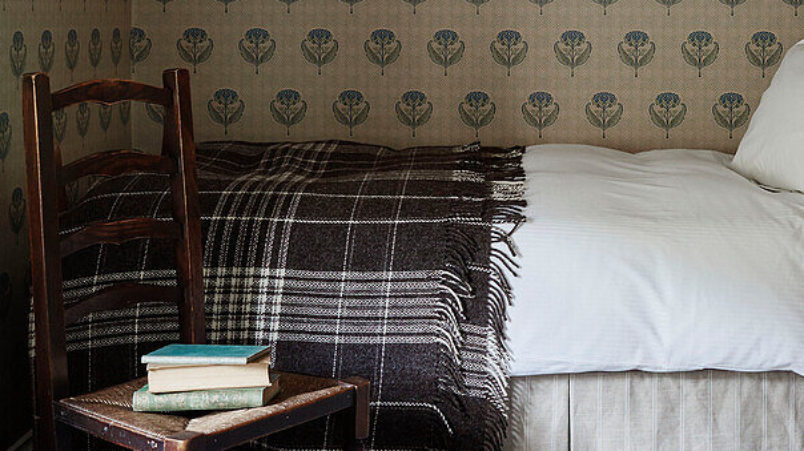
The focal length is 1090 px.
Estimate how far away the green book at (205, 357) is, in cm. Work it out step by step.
Opposite edges: (142, 356), (270, 353)
True size ≈ 22.4 cm
Size in the image = √((270 - 142)² + (356 - 353)²) = 128 px
Distance = focal length · true size / size in the image = 1090 · 22.4 / 128 = 190.8 cm
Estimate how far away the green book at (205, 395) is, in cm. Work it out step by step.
Opposite edges: (132, 403), (279, 390)
True size ≈ 25.5 cm
Size in the image = √((279 - 132)² + (403 - 390)²) = 148 px
Distance = focal length · true size / size in the image = 1090 · 25.5 / 148 = 187.8 cm
